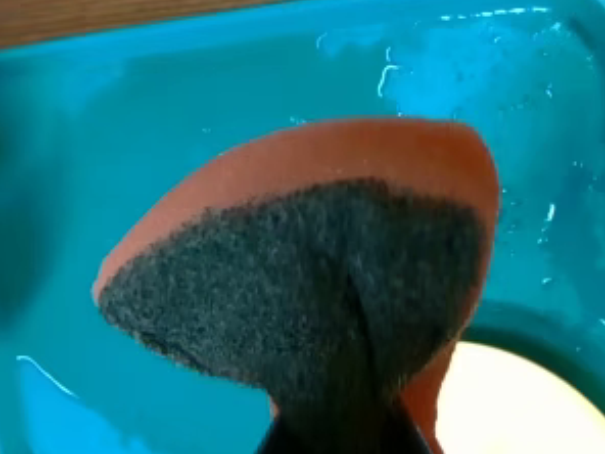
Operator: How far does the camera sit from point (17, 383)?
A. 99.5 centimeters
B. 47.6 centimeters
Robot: B. 47.6 centimeters
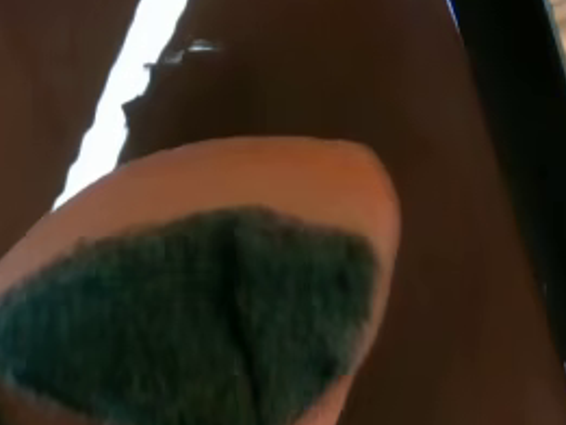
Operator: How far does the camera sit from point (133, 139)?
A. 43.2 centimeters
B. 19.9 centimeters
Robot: B. 19.9 centimeters
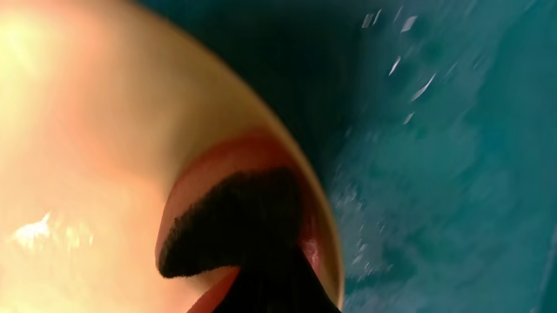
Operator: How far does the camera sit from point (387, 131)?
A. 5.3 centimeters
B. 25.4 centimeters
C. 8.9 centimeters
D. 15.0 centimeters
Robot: C. 8.9 centimeters
